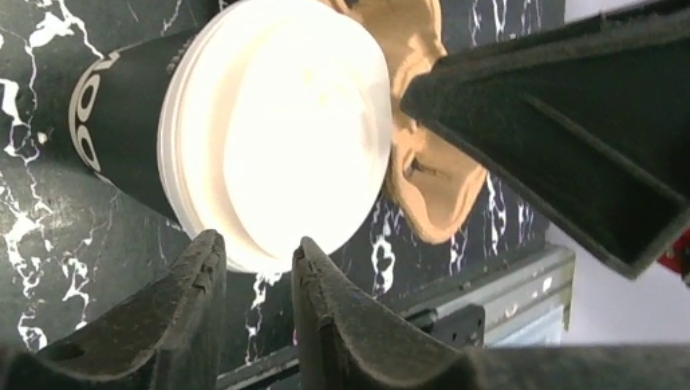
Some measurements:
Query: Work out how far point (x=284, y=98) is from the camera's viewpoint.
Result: About 0.169 metres.
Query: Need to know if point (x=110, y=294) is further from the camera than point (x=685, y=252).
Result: Yes
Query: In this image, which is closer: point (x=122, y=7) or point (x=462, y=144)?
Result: It's point (x=462, y=144).
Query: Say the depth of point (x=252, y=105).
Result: Point (x=252, y=105) sits about 0.160 metres away.
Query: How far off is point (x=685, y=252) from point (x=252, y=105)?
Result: It's about 0.118 metres.
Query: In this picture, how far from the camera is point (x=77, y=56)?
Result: It's 0.234 metres away.
